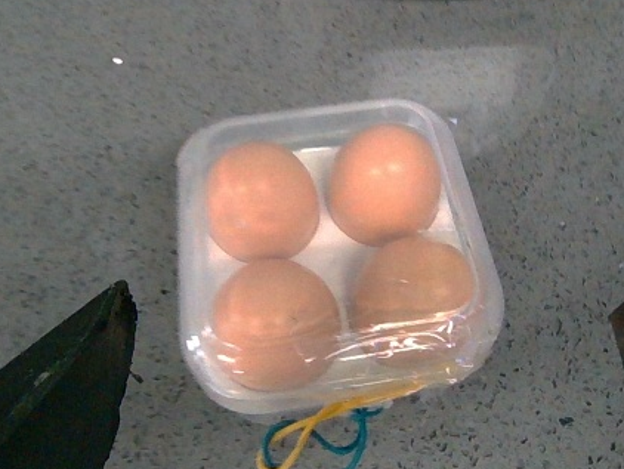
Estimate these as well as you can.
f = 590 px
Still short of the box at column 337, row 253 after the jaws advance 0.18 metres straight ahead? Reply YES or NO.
NO
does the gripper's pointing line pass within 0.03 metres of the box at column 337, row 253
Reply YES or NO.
NO
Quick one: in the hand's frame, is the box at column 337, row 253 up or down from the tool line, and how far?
0.048 metres down
